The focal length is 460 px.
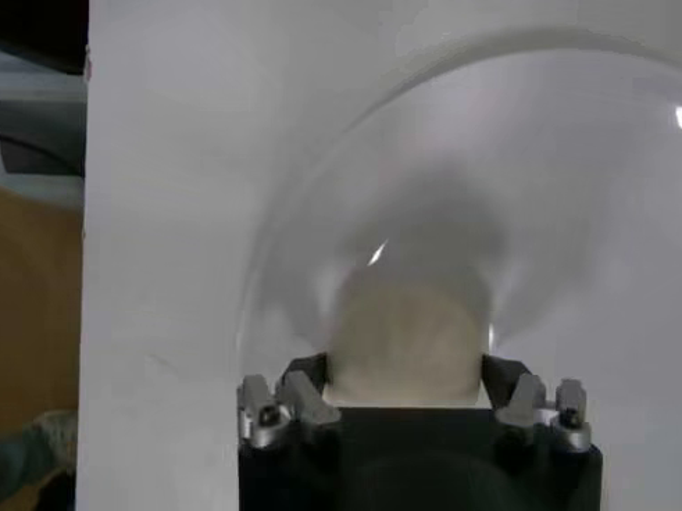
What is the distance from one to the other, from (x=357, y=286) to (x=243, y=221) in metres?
0.072

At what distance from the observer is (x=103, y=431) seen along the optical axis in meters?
0.266

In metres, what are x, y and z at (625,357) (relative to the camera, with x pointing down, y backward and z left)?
(0.054, -0.226, -0.151)

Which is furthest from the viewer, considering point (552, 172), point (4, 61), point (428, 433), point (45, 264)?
point (45, 264)

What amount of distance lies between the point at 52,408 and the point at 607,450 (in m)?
1.175

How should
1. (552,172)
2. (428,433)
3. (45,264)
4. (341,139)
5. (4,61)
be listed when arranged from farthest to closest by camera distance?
(45,264), (4,61), (341,139), (552,172), (428,433)

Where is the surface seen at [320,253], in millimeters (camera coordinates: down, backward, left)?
(-1, -234, 10)

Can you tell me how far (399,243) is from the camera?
235mm

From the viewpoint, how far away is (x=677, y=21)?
21.9 centimetres

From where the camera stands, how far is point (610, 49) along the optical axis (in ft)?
0.737

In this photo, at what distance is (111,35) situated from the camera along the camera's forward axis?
0.845ft

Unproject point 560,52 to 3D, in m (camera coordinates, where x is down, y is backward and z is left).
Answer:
(-0.097, -0.207, -0.104)

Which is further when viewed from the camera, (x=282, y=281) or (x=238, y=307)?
(x=238, y=307)

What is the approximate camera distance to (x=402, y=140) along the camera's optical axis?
0.731 feet

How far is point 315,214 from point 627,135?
6.29 inches

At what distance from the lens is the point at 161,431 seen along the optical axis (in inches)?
10.32

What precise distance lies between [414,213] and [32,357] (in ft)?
3.722

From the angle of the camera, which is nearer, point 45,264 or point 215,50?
point 215,50

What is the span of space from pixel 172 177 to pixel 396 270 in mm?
132

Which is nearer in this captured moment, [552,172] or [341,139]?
[552,172]

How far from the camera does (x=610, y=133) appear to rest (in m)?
0.214

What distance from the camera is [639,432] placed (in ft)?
0.744

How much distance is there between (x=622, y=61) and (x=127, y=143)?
0.257m
